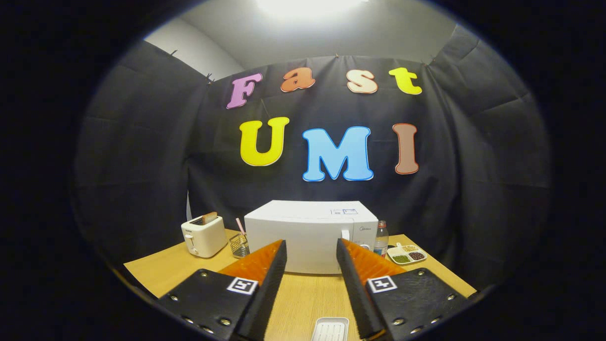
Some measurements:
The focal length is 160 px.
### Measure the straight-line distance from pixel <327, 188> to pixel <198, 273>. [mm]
~760 mm

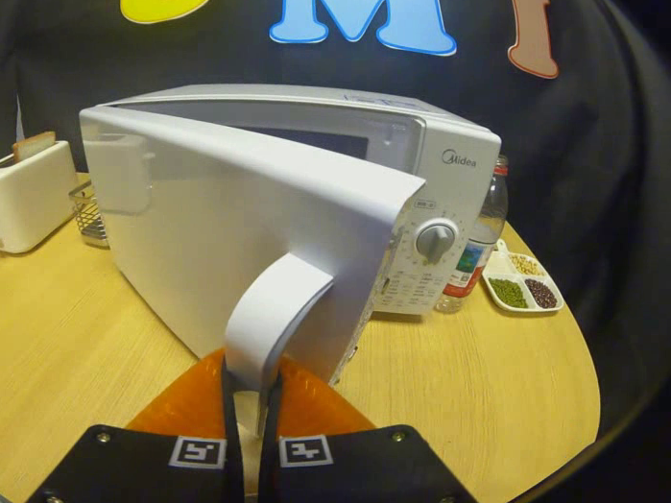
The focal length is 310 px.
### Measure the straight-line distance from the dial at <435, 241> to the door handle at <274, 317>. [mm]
~212 mm

